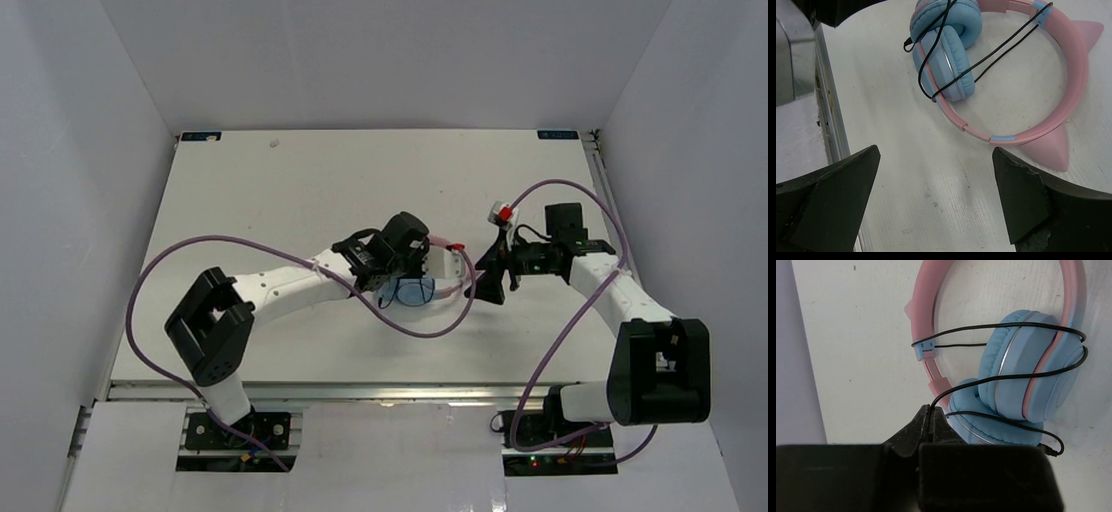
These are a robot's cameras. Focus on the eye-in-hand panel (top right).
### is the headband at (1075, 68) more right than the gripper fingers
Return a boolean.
true

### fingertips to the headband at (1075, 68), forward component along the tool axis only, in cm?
9.9 cm

